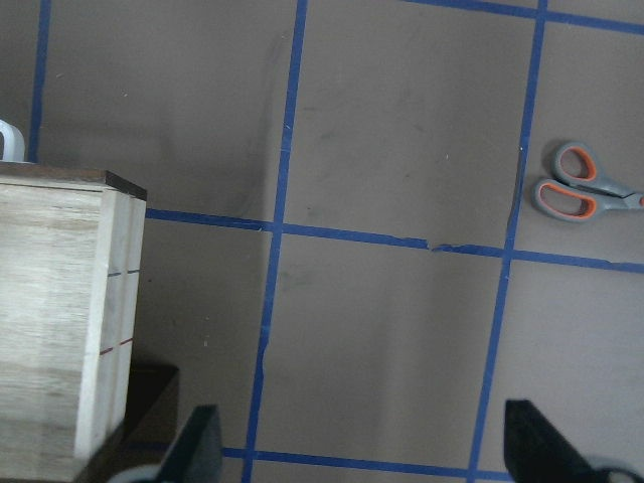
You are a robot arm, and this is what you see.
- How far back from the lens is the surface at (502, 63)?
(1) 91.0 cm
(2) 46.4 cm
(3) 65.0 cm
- 2
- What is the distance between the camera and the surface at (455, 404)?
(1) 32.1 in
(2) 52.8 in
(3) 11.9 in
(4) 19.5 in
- 4
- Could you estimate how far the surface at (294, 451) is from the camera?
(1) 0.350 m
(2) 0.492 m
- 2
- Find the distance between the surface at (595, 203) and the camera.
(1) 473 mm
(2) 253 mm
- 1
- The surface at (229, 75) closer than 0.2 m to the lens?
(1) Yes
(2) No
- 2
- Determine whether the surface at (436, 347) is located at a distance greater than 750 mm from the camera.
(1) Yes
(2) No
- 2
